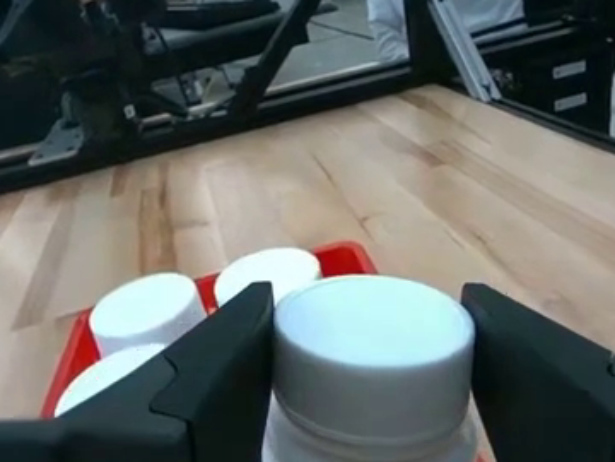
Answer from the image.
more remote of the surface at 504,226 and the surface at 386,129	the surface at 386,129
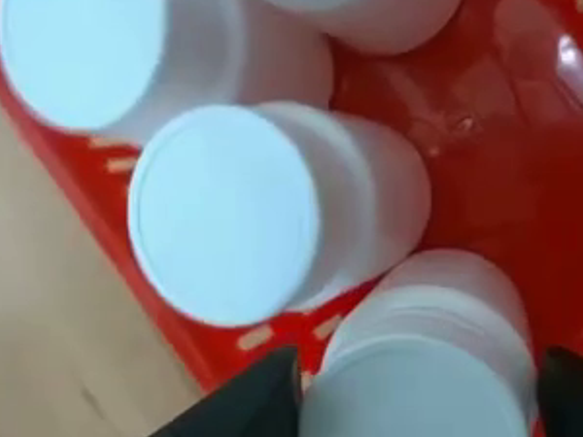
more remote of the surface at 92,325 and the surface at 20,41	the surface at 92,325
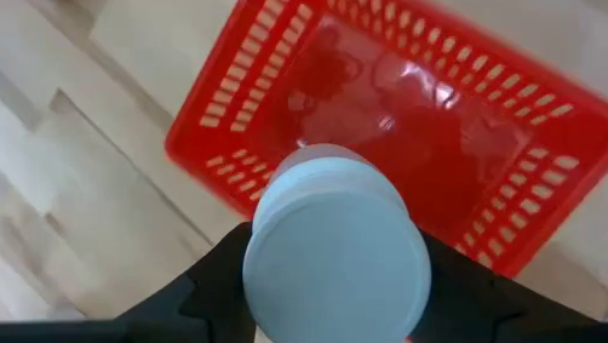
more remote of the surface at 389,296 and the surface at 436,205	the surface at 436,205
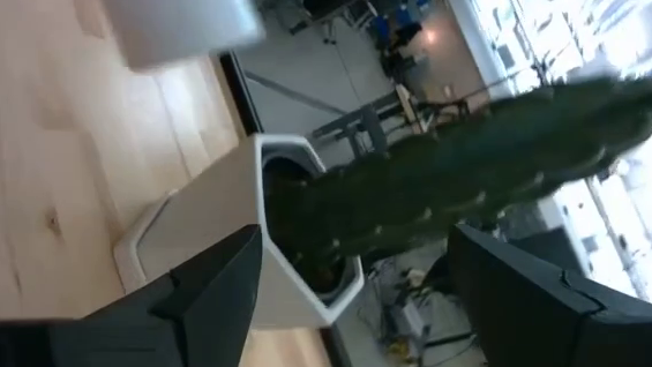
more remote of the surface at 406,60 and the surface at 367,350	the surface at 406,60
